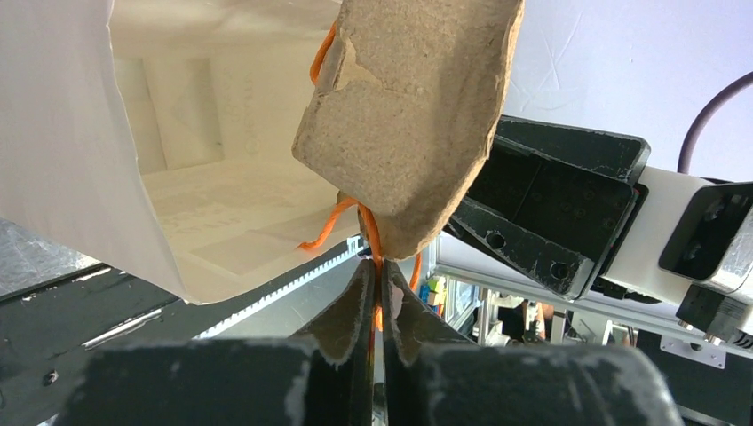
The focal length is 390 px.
Along the approach direction, how far is the paper bag at (192, 64) past the fingertips?
A: 11.1in B: 16.3in
A
Find the left/right offset of the paper bag at (192, 64) relative to the tips of the gripper.
A: 7.4in to the left B: 7.4in to the right
A
